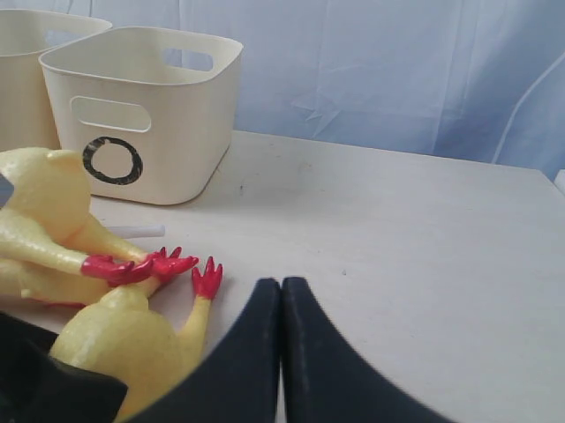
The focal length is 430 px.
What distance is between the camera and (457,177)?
640 millimetres

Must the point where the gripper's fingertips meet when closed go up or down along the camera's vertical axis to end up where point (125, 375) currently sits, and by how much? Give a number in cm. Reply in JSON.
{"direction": "down", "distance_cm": 6.3}

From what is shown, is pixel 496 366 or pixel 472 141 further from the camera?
pixel 472 141

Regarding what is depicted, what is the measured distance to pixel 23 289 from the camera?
30.8 cm

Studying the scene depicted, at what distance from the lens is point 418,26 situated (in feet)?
2.304

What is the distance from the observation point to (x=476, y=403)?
1.048 feet

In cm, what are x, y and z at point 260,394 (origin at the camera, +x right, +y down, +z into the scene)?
(-0.3, 3.0, 6.6)

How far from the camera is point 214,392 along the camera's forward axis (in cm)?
6.7

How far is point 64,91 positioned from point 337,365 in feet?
1.413

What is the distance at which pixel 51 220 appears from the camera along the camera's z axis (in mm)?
319

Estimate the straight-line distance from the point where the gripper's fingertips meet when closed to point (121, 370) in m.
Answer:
0.147

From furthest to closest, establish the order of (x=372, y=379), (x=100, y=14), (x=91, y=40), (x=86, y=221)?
(x=100, y=14), (x=91, y=40), (x=86, y=221), (x=372, y=379)

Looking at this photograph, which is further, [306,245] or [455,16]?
[455,16]

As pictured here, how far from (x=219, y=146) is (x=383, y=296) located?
0.288 metres

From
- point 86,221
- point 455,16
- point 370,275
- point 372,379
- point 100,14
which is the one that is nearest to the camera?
point 372,379

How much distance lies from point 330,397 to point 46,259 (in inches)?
11.22

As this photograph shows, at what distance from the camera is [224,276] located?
1.329 ft

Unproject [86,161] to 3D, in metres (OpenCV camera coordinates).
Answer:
(-0.208, -0.034, 0.466)

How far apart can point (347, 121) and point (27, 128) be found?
1.696 feet

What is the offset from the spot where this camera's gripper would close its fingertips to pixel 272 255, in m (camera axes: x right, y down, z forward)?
(-0.008, 0.031, 0.320)

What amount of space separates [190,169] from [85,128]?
0.111 meters

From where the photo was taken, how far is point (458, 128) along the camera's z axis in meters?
0.788

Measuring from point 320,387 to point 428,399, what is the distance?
29.5cm

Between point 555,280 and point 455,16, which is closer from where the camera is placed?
point 555,280

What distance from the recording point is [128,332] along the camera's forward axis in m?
0.239

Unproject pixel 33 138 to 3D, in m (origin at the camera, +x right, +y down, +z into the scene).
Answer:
(-0.278, -0.061, 0.493)

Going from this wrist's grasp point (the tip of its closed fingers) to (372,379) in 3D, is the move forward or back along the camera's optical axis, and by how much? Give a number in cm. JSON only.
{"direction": "back", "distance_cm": 5.0}
